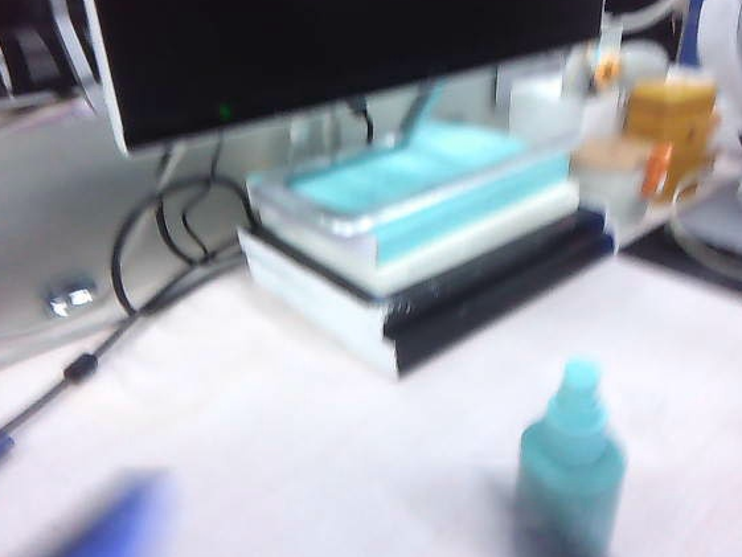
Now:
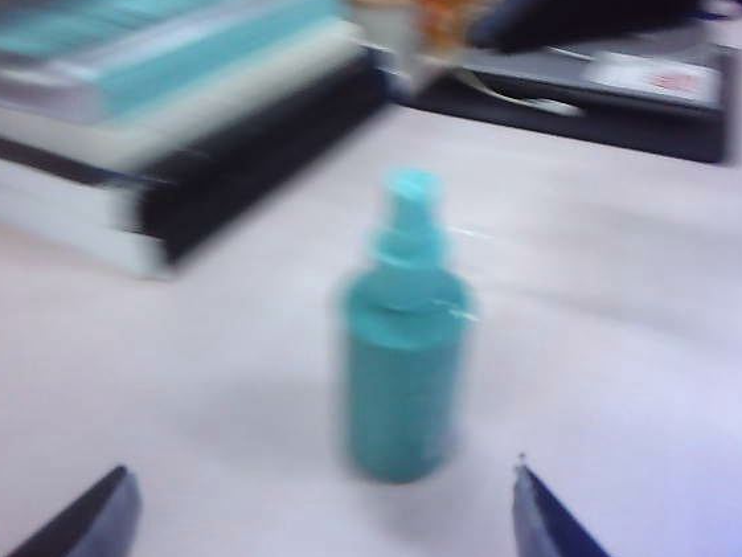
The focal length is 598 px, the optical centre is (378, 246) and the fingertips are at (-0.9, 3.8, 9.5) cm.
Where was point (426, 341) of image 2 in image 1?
[578, 490]
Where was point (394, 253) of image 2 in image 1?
[558, 420]
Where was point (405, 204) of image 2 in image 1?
[571, 391]
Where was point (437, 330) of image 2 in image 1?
[590, 482]
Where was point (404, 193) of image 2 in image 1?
[569, 381]
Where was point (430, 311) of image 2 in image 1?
[584, 466]
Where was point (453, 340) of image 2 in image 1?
[603, 491]
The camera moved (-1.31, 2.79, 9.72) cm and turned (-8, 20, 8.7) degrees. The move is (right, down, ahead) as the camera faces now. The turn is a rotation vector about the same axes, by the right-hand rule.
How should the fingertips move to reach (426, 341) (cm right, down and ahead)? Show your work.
Same point in image 1: (578, 490)
Lens distortion: too large to triangulate
Depth by eye ≈ 17.8 cm
Right of the camera = (x − centre x) × depth ÷ focal length = (426 − 378) × 17.8 ÷ 598 = 1.4 cm
Down from the camera = (y − centre y) × depth ÷ focal length = (341 − 246) × 17.8 ÷ 598 = 2.8 cm
Offset = (right, down, depth) − fingertips = (1.4, 2.8, 17.8) − (-0.9, 3.8, 9.5) = (2.3, -1.0, 8.3) cm
If I closed now, would that point be between the fingertips? no
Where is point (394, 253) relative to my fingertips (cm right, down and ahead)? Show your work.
Same point in image 1: (558, 420)
Lens distortion: small
Corrected for the turn = (558, 420) rotated by (8, -20, -8.7) degrees = (359, 315)
Disparity in y = 315 − 253 = 62 px
Pixels from centre = 315 − 246 = 69 px
Depth = (focal length × move down − pixels from centre × move ahead) ÷ disparity = (598 × 2.79 − 69 × 9.72) ÷ 62 = (1668.42 − 670.68) ÷ 62 = 997.74 ÷ 62 = 16.1 cm
Right of the camera = (x − centre x) × depth ÷ focal length = (394 − 378) × 16.1 ÷ 598 = 0.4 cm
Down from the camera = (y − centre y) × depth ÷ focal length = (253 − 246) × 16.1 ÷ 598 = 0.2 cm
Offset = (right, down, depth) − fingertips = (0.4, 0.2, 16.1) − (-0.9, 3.8, 9.5) = (1.3, -3.6, 6.6) cm
If I closed now, would that point be between the fingertips? no
